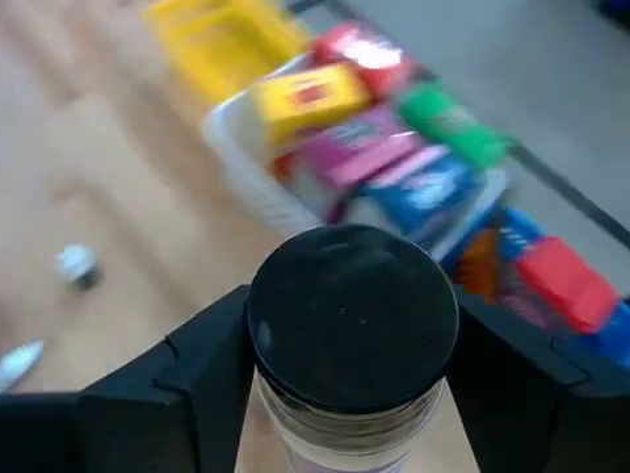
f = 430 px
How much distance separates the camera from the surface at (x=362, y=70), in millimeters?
About 297 mm
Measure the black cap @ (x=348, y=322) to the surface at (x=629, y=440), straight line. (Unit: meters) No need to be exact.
About 0.05 m
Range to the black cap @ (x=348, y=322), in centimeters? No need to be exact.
About 9 cm
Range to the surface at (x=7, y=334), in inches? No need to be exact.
About 12 in
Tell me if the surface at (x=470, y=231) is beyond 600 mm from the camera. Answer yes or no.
No
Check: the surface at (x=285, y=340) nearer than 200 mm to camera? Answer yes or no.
Yes
